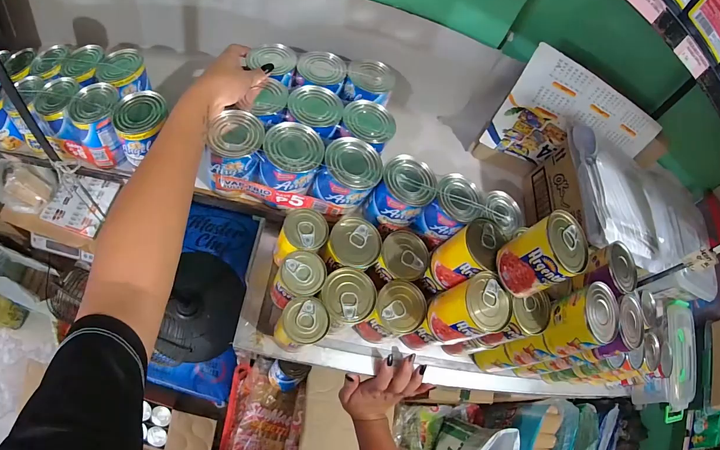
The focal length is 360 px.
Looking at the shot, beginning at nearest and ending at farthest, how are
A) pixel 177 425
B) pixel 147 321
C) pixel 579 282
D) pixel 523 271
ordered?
pixel 147 321
pixel 523 271
pixel 579 282
pixel 177 425

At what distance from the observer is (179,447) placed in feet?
3.023

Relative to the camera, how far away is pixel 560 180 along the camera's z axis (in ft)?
1.803

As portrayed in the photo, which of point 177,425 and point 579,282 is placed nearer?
point 579,282

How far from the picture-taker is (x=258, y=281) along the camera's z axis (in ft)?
1.538

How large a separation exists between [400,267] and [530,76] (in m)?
0.357

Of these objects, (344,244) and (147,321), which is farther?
(344,244)

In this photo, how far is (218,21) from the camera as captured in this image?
19.74 inches

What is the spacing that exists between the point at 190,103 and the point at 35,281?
4.531ft

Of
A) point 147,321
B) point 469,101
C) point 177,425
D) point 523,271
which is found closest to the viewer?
point 147,321

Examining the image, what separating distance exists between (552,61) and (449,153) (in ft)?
0.854

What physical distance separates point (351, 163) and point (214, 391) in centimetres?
91.6

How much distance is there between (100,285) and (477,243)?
1.244ft

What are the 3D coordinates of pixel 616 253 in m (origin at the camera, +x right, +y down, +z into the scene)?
(0.349, 0.028, 0.391)

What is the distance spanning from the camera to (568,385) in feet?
1.776

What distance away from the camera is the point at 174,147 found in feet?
1.018

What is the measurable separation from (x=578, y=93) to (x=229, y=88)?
1.714 ft

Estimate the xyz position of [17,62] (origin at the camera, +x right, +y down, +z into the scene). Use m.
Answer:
(-0.536, -0.293, 0.340)

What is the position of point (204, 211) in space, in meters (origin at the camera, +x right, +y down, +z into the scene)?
(-0.505, -0.050, 1.099)

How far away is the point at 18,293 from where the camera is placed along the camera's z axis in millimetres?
800

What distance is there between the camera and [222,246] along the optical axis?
42.99 inches

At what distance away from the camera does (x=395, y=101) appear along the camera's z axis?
0.643m
